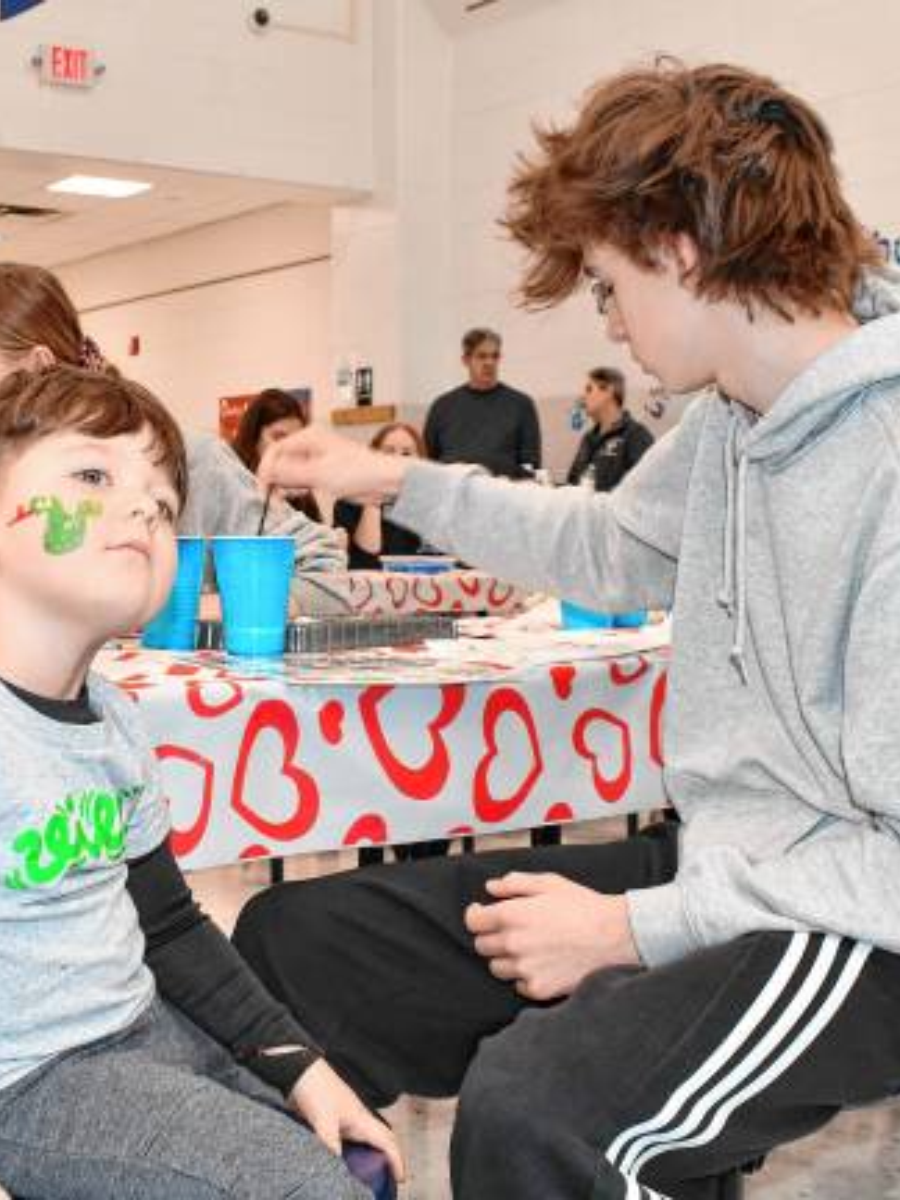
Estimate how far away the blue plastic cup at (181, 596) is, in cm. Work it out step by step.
Opposite edges: (184, 536), (170, 651)
Physical span ≈ 13.1 cm
Span in pixels = √((184 - 170)² + (651 - 536)²) = 116 px
Focal length ≈ 1650 px
Distance from the camera = focal length × physical span / span in pixels = 1650 × 13.1 / 116 = 186.3 cm
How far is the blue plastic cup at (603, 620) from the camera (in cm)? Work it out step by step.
Opposite edges: (559, 614), (645, 625)
Physical span ≈ 11.3 cm
Span in pixels = √((645 - 559)² + (625 - 614)²) = 87 px
Distance from the camera = focal length × physical span / span in pixels = 1650 × 11.3 / 87 = 214.3 cm
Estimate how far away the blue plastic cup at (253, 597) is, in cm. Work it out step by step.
Opposite edges: (253, 536), (253, 660)
Physical span ≈ 13.2 cm
Span in pixels = 660 - 536 = 124 px
Distance from the camera = focal length × physical span / span in pixels = 1650 × 13.2 / 124 = 175.6 cm
